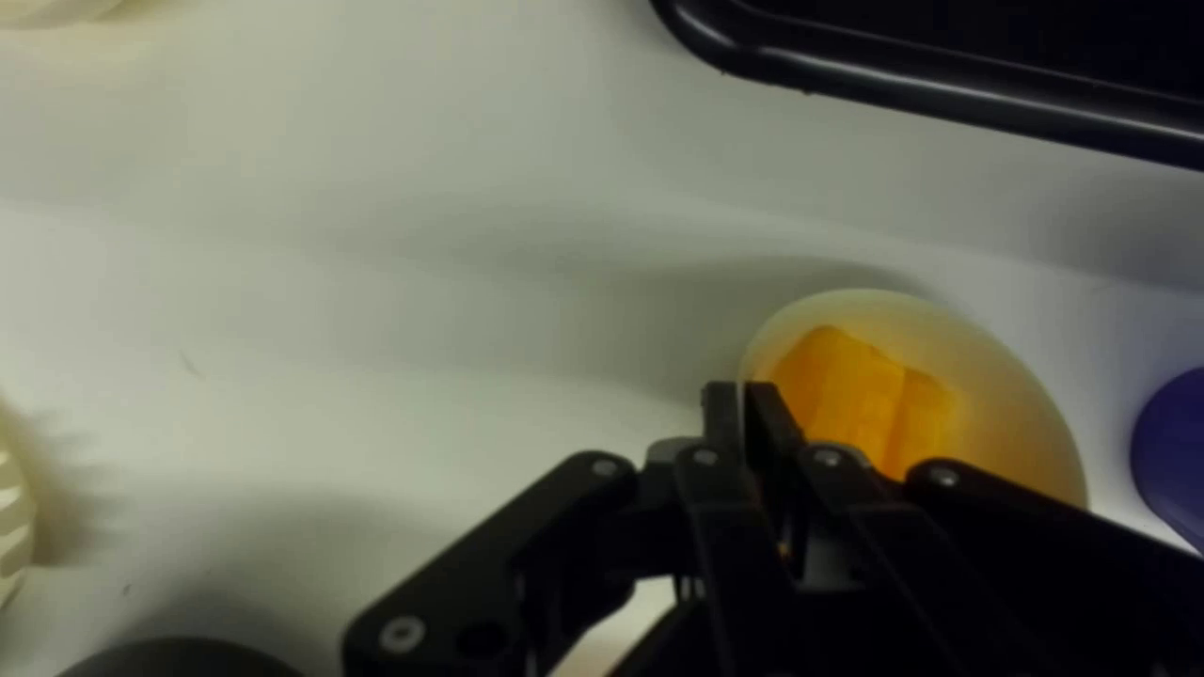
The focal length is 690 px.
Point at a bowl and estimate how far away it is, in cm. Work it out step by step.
Pixel: (1012, 405)
Edges: (767, 321), (1083, 469)
Size in the image = sqrt((1083 - 767)^2 + (469 - 321)^2) = 349 px
Actual size: about 9.1 cm
Depth = focal length * actual size / size in the image = 690 * 9.1 / 349 = 18.0 cm
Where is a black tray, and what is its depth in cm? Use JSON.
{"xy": [940, 89], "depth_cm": 16.2}
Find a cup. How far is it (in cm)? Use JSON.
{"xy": [1176, 456], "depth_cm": 18.0}
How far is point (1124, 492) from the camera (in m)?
0.202
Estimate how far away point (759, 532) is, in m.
0.098
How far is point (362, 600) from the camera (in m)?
0.203
